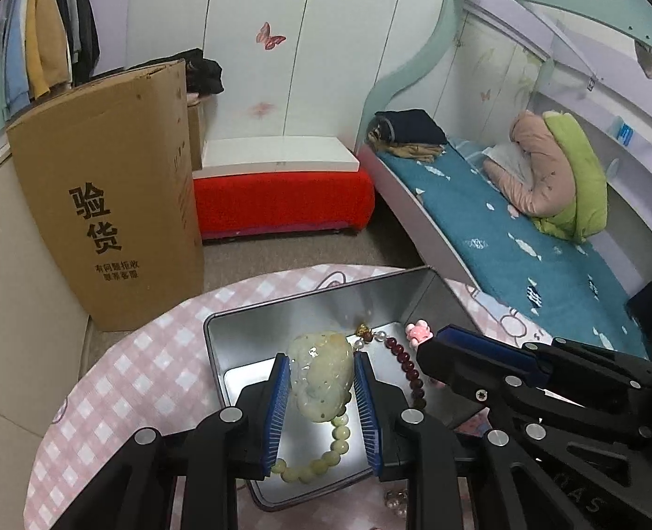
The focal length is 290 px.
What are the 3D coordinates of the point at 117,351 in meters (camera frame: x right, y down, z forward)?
(-0.159, 0.062, 0.170)

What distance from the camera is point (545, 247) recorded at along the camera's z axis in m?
0.980

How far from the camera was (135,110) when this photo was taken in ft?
1.412

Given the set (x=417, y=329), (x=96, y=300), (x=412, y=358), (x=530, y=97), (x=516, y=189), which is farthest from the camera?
(x=530, y=97)

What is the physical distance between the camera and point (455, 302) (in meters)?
0.167

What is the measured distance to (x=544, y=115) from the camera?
99.0 centimetres

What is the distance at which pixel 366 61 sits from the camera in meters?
1.119

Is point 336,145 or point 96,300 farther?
point 336,145

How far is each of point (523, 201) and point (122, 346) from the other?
1465 mm

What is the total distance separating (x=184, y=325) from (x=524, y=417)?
0.710 ft

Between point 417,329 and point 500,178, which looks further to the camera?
point 500,178

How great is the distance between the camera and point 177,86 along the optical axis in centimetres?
58.2

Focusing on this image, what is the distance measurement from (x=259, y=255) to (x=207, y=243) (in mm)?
256

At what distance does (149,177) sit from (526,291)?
42.72 inches

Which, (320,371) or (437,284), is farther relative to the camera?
(437,284)

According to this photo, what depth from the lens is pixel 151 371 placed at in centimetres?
16.7

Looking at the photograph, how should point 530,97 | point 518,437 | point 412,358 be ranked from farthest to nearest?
point 530,97 > point 412,358 > point 518,437

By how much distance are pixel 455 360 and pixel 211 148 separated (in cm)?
129.5

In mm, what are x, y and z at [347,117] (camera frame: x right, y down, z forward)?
(107, -748, 1328)

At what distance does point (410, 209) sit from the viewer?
3.469 ft

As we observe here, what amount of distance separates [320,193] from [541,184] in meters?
1.026

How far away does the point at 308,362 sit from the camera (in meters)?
0.119

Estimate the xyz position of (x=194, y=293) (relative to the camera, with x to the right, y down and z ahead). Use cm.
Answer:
(-44.3, 9.0, 89.6)
